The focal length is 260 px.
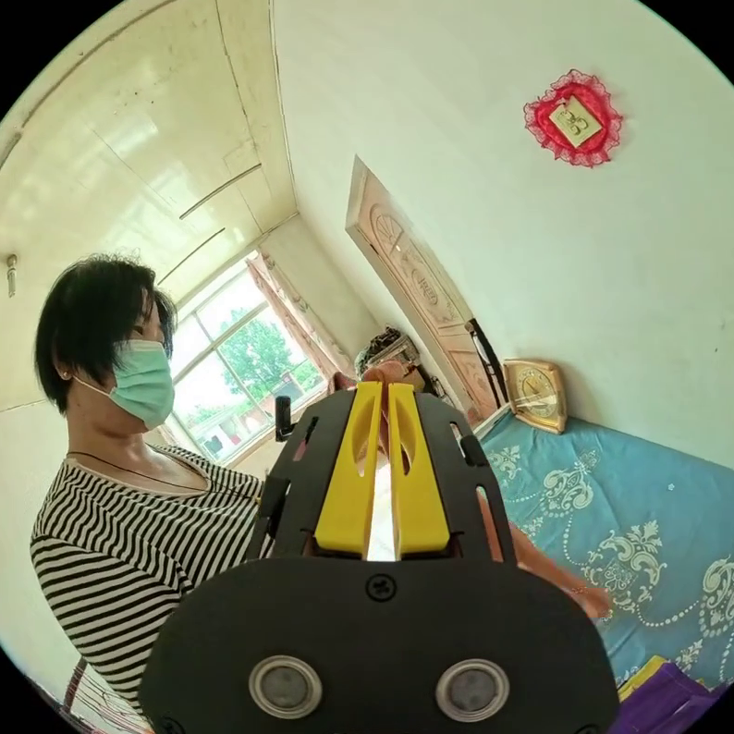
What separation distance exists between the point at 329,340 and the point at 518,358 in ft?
8.546

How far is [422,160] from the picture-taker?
0.937 m

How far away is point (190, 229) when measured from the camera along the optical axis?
2268 mm

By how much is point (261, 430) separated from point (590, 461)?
393.6 cm

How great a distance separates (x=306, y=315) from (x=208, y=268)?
161.1 cm

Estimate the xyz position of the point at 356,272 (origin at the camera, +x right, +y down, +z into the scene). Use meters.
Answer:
(-0.135, -1.132, 3.009)

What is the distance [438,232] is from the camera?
123.6 centimetres

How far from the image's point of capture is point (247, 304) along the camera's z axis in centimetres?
366.6

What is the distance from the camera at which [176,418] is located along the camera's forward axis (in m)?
3.515

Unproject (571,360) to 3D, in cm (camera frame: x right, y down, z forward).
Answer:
(88.8, -4.3, 91.5)

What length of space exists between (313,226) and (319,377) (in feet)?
6.827

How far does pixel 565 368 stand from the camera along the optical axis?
978 millimetres

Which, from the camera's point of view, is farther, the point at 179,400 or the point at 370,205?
the point at 179,400

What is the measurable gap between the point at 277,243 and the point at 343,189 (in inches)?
77.04

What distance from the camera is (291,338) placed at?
3.650 metres

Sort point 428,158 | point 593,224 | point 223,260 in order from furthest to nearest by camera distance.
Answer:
point 223,260, point 428,158, point 593,224

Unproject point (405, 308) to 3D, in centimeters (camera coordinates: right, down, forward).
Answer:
(37.0, -57.7, 249.0)

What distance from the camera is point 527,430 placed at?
124.4cm

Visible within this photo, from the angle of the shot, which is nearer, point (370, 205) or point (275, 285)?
point (370, 205)

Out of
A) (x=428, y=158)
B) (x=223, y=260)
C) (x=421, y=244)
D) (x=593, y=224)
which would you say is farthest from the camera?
(x=223, y=260)

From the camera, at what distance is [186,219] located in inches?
81.66

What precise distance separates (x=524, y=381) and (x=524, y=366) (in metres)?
0.097

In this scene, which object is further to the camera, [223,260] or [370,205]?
[223,260]
